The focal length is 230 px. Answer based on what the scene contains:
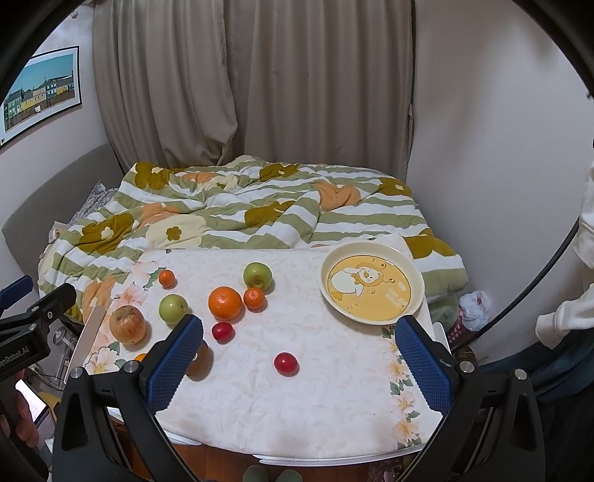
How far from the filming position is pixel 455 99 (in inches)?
25.56

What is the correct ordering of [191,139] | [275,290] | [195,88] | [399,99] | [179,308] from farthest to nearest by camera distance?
1. [191,139]
2. [399,99]
3. [195,88]
4. [275,290]
5. [179,308]

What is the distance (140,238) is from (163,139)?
0.82m

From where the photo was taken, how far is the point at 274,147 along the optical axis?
1428 millimetres

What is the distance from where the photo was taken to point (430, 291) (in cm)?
56.7

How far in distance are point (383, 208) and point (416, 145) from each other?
58.0cm

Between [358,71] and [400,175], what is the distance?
0.74 meters

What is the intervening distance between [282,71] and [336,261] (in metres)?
1.27

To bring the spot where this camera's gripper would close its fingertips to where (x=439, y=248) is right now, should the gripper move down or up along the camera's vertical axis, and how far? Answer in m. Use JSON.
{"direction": "up", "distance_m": 0.053}

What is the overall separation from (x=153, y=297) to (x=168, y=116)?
130.2cm

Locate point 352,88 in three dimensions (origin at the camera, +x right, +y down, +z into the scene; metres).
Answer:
(0.331, -0.996, 1.076)

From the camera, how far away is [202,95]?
101.9 centimetres

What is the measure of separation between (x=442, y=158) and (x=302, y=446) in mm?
1203

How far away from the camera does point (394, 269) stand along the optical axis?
0.44m

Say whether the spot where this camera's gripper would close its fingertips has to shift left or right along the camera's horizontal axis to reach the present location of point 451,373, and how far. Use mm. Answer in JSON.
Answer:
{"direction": "right", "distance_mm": 56}

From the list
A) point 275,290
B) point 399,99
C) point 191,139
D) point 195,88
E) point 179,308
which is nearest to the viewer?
point 179,308

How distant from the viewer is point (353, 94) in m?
1.10

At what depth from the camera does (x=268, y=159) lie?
146.3 centimetres

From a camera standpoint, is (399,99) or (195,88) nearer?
(195,88)

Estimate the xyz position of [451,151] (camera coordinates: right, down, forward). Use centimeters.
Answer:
(70.9, -47.3, 79.2)

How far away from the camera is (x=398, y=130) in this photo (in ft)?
3.96

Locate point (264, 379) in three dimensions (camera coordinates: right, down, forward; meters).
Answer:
(-0.048, 0.181, 0.290)

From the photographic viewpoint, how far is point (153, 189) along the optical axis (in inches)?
38.68

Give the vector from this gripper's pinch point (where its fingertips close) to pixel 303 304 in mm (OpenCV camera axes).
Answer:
(9, 52, 261)

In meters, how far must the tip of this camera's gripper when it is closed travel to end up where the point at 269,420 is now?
0.22

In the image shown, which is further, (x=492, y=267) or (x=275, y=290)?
(x=492, y=267)

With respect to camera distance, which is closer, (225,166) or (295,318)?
(295,318)
